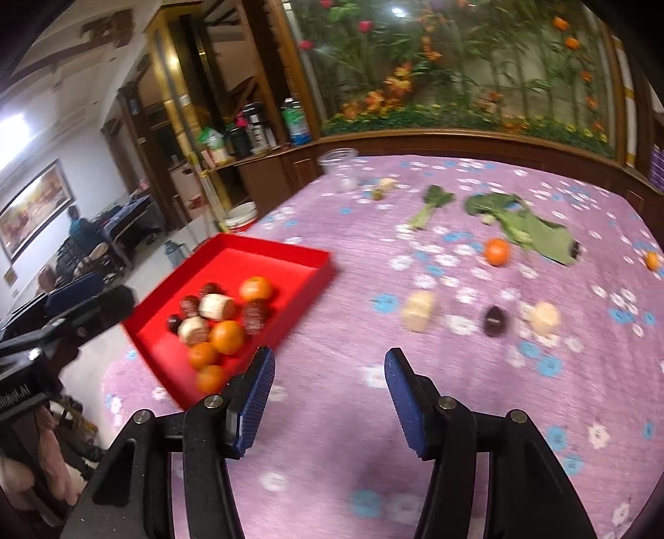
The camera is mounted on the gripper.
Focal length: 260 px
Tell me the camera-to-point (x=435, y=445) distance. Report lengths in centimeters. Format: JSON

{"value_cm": 5.8}

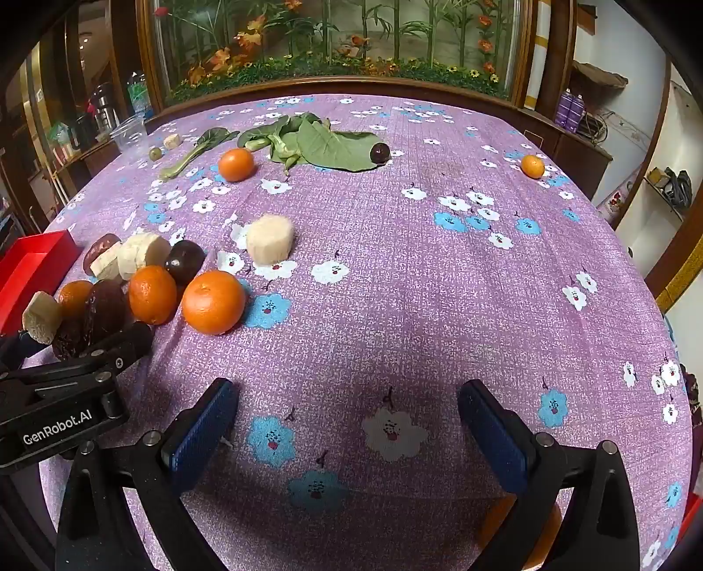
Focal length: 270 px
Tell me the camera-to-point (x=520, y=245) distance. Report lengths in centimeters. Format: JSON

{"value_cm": 17.1}

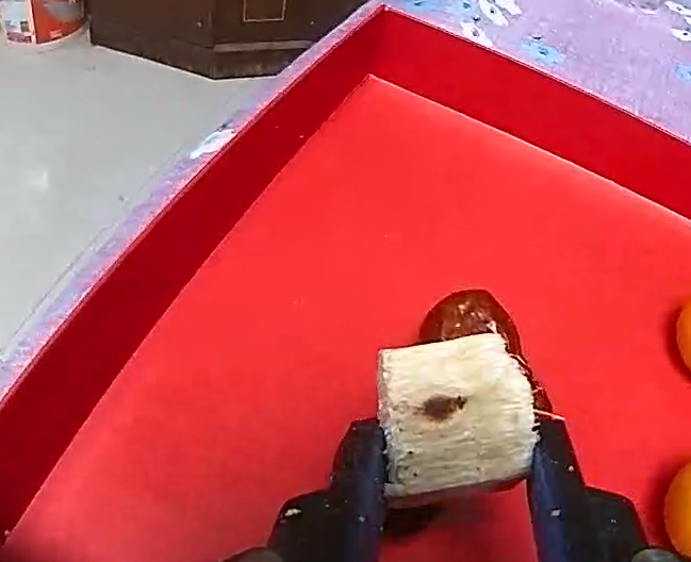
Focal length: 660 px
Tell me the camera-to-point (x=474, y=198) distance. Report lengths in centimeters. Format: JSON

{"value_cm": 22.9}

